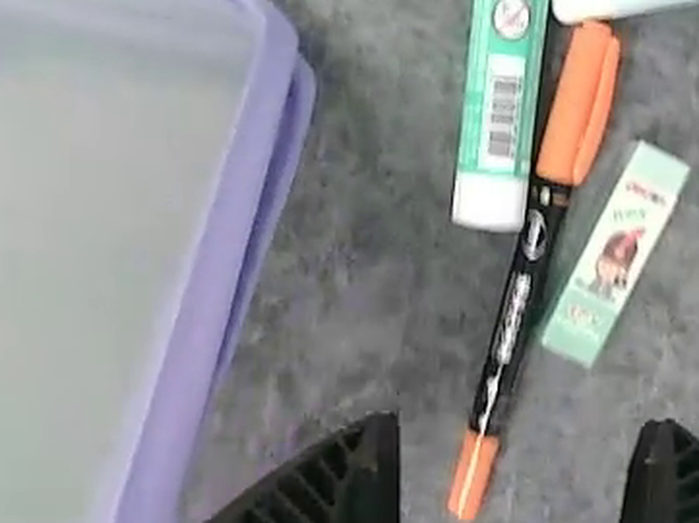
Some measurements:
Check the length of the small green box. Round it.
0.06 m.
Estimate the distance between the camera and the small green box. Round it.
0.23 m.
I want to know how far the orange marker is from the camera. Round it.
0.23 m.
